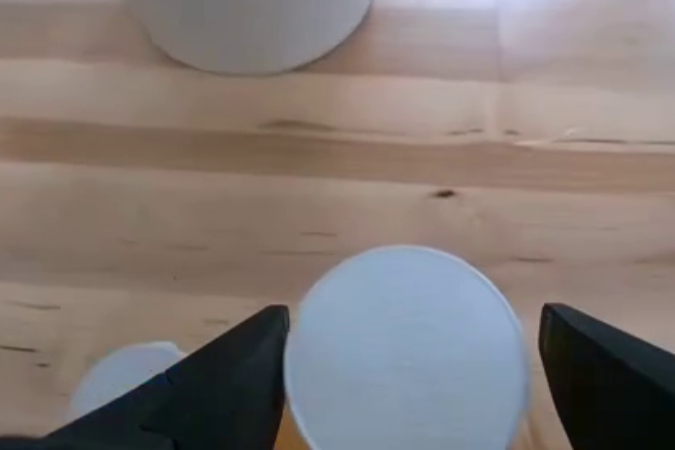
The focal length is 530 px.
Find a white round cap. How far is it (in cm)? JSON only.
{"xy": [406, 351], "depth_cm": 9.4}
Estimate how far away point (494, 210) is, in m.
0.178
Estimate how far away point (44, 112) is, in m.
0.196
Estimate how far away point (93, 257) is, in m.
0.174
